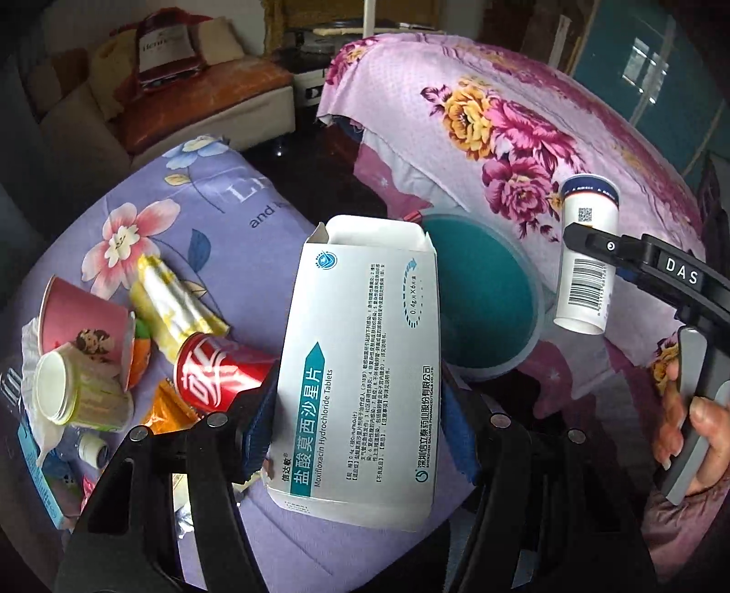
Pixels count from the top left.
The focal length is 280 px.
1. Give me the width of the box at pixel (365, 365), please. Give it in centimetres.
5.9 centimetres
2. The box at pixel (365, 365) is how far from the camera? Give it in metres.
0.100 metres
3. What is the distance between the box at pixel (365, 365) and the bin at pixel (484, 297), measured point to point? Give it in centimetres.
40.6 centimetres
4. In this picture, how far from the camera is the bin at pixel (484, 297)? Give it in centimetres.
44.4 centimetres
